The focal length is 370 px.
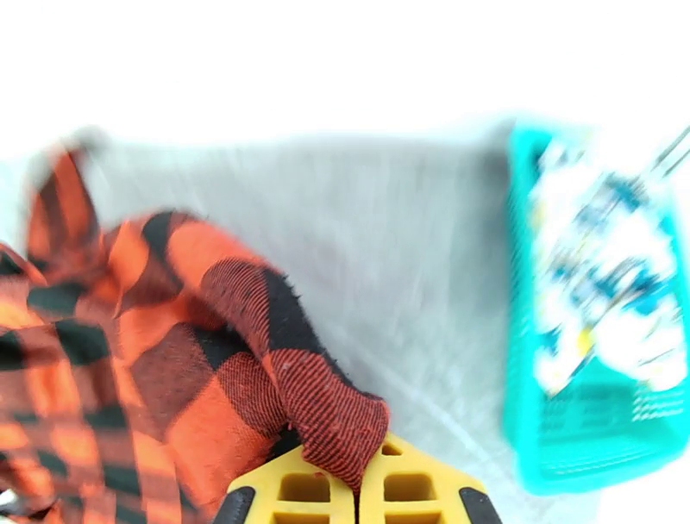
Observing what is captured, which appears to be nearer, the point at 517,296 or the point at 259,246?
the point at 517,296

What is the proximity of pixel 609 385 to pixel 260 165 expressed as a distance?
1.641 feet

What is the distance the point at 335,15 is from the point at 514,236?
0.28 metres

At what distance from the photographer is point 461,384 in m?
0.33

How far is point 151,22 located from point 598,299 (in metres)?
0.55

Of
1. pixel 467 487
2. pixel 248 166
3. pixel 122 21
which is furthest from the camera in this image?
pixel 248 166

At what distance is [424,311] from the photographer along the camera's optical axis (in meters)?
0.36

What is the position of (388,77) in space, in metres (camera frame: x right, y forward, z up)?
(0.034, 0.328, 0.186)

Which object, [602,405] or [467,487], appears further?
[602,405]

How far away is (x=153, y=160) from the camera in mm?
408

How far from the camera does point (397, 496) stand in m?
0.07

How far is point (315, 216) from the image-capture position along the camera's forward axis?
1.281 ft

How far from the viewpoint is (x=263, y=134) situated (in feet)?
1.35

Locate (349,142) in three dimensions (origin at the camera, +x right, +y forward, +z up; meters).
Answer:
(-0.006, 0.420, 0.145)

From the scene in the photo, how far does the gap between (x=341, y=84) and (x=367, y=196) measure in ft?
0.42

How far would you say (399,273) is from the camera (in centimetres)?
37.2

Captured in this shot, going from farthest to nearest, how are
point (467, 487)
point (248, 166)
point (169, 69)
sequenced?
point (248, 166)
point (169, 69)
point (467, 487)

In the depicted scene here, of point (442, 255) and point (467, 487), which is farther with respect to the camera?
point (442, 255)

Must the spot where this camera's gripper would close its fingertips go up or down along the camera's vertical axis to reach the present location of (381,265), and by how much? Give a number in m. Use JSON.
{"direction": "up", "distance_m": 0.048}

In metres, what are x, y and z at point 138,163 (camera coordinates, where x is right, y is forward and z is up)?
(-0.287, 0.406, 0.134)

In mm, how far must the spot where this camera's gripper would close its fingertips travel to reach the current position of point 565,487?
232

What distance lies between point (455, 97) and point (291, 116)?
0.603 ft

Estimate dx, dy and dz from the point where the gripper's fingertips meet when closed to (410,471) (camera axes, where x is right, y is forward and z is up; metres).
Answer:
(0.010, -0.023, 0.005)

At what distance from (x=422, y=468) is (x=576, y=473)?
252 mm

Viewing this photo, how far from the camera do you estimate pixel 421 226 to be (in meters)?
0.40

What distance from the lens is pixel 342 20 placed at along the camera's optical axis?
269mm

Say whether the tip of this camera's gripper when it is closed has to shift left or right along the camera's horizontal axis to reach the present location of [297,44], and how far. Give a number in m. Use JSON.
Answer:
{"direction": "left", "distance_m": 0.056}
